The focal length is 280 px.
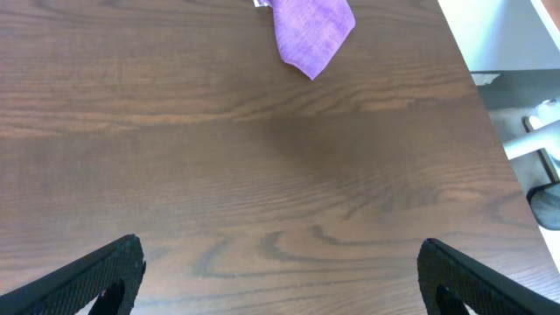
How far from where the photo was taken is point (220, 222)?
15.71 inches

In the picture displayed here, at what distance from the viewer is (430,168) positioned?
0.488m

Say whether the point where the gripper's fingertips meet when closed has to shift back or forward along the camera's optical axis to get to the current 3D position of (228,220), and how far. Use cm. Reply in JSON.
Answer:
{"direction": "forward", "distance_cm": 30.7}

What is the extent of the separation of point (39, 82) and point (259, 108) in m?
0.330

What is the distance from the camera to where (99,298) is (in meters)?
0.082

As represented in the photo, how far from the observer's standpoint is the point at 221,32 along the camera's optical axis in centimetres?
50.7

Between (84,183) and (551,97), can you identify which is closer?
(84,183)

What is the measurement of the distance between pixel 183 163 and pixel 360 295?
31.6 cm

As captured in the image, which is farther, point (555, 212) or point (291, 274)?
point (555, 212)

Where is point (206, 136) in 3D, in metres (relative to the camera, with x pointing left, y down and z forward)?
(0.108, -0.029, 0.437)

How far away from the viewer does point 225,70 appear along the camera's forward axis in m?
0.482

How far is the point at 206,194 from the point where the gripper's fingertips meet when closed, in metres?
0.330

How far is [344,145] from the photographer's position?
0.473 meters

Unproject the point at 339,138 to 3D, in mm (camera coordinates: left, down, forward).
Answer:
(-105, -29, 477)

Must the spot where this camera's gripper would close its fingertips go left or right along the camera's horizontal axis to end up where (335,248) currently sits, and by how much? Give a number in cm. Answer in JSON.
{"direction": "right", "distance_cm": 8.5}

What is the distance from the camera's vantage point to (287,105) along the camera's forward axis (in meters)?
0.480

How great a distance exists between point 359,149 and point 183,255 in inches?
12.42

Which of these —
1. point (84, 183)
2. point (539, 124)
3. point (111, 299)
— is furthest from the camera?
point (539, 124)

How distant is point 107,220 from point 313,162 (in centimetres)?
30.4

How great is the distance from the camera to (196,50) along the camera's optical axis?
0.486 metres

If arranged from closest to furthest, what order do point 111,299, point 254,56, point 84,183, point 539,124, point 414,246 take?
1. point 111,299
2. point 84,183
3. point 414,246
4. point 254,56
5. point 539,124

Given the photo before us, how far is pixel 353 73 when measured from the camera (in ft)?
1.732

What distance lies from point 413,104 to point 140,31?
502mm

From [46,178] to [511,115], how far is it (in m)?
2.017

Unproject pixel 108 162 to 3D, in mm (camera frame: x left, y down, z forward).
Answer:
(238, 9, 400)

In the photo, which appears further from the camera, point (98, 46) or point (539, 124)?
point (539, 124)

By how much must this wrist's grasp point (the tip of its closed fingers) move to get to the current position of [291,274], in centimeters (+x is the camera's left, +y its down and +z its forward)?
(-2.0, 12.9, 29.8)
